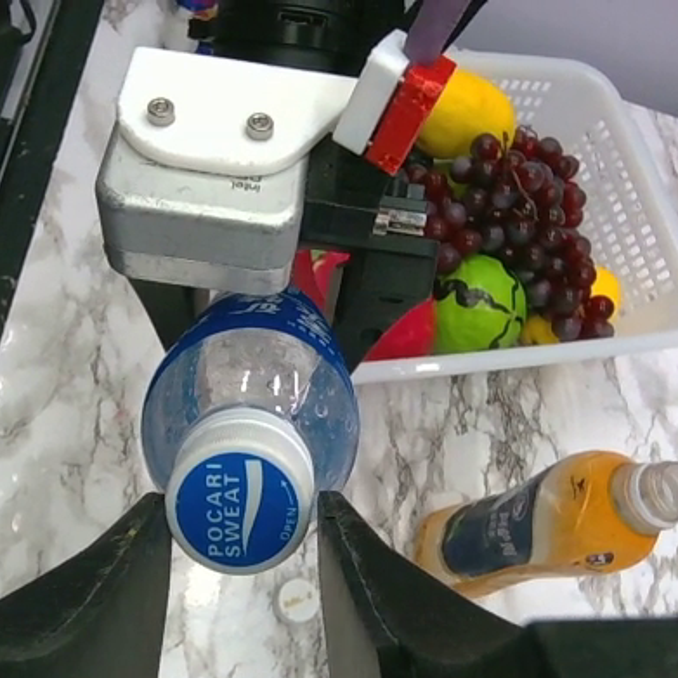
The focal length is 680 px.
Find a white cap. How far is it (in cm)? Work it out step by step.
Pixel: (300, 600)
Edges: (297, 578), (297, 623)
Size in the image = 623 - 578 = 45 px
True size: about 2.9 cm
Depth = focal length * true size / size in the image = 680 * 2.9 / 45 = 43.8 cm
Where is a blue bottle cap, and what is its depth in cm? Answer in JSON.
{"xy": [240, 507], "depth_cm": 13.5}
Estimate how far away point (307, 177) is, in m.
0.14
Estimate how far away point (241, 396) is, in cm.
16.4
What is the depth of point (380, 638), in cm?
7.2
